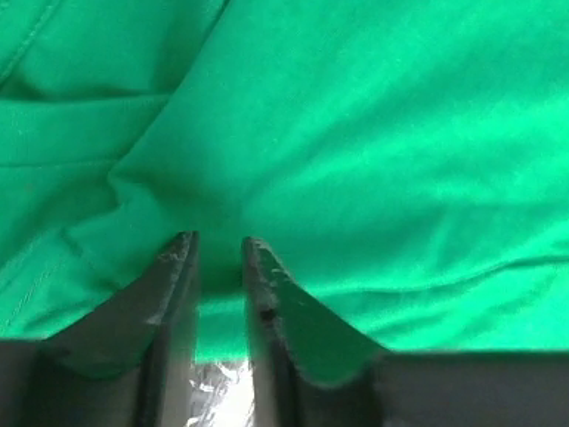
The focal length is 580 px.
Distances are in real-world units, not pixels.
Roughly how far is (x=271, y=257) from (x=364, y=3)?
0.212ft

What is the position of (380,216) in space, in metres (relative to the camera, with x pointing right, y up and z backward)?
(0.027, -0.001, -0.166)

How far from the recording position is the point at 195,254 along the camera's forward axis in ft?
0.425

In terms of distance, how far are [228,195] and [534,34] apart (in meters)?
0.092

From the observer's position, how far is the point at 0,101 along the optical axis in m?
0.126

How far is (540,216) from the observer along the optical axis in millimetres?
186

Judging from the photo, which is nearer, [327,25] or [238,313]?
[327,25]

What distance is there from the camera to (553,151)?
177mm

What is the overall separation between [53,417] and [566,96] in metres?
0.165

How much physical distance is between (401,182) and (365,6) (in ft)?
0.166

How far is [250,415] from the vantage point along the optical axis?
0.214 meters

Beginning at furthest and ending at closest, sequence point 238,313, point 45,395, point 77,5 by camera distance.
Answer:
point 238,313 → point 77,5 → point 45,395

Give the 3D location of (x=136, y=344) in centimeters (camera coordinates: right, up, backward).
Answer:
(-2.0, -1.8, -7.7)

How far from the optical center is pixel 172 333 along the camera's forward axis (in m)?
0.088

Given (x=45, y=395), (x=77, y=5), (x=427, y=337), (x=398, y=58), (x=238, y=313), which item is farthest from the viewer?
(x=427, y=337)

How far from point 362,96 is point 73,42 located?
0.072 meters

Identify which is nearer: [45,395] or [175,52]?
[45,395]

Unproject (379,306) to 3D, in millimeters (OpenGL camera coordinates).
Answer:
(29, -29, -185)

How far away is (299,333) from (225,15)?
80 millimetres

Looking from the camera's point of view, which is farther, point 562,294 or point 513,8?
point 562,294

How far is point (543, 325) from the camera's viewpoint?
21.0cm

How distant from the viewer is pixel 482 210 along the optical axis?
0.178 metres

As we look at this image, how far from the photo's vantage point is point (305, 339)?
0.084m
